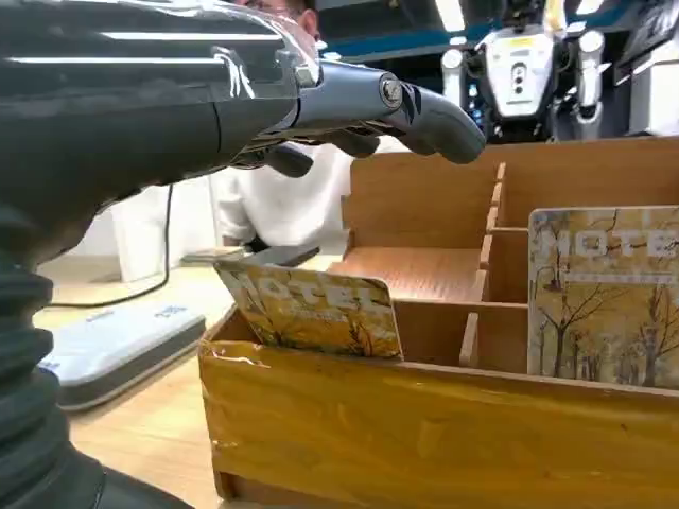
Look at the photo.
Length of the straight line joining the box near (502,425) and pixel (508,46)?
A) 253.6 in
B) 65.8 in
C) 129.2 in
B
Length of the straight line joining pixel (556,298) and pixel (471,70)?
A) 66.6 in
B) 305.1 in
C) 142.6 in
A
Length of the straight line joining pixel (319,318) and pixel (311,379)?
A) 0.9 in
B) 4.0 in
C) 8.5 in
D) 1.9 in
A
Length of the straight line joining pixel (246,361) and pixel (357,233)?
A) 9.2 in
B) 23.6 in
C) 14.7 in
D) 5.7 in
D
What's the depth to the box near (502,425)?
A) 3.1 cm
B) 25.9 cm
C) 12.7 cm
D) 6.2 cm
C
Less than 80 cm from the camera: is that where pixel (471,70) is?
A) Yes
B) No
B
